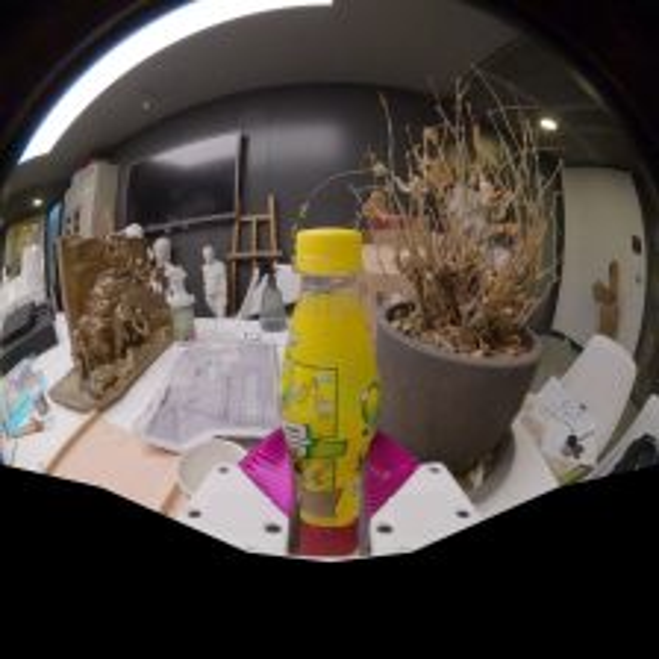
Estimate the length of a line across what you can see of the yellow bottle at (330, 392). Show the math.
Physical size: about 4.5 cm
Endpoints: (280, 392), (378, 392)
Size in pixels = 378 - 280 = 98 px
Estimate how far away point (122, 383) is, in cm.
41.7
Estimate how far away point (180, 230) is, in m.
2.19
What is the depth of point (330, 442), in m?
0.11
